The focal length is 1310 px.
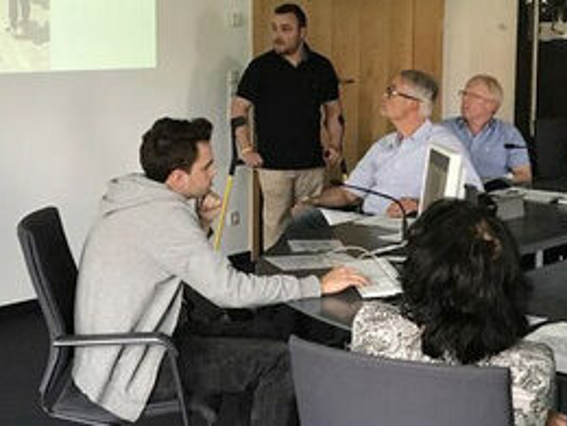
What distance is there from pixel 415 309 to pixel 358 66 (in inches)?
202

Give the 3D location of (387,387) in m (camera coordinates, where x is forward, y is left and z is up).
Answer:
(2.20, -0.17, -0.29)

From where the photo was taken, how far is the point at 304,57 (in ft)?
20.5

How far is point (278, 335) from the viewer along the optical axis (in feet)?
12.1

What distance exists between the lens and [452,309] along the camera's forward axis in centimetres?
246

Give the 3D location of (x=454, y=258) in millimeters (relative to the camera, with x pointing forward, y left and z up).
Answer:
(2479, -318, -86)

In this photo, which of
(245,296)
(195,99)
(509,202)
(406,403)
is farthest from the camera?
(195,99)

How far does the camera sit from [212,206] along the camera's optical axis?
12.6ft

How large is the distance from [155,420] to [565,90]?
376 centimetres

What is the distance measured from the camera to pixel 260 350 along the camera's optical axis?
10.8ft

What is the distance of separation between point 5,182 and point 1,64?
0.53m

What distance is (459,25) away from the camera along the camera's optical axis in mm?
7613

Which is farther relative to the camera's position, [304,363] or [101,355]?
[101,355]

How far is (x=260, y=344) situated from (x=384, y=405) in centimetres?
113

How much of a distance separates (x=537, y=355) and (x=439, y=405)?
35 cm

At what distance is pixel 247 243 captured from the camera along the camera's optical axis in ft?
23.8

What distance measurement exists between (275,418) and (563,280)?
52.9 inches

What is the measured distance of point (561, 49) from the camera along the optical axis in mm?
7251

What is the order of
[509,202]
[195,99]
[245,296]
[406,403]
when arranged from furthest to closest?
[195,99] → [509,202] → [245,296] → [406,403]

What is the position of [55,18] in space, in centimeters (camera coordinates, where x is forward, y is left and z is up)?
(583, 103, 88)

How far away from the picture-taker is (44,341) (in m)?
5.51

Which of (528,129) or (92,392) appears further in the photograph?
(528,129)

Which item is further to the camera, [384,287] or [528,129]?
[528,129]
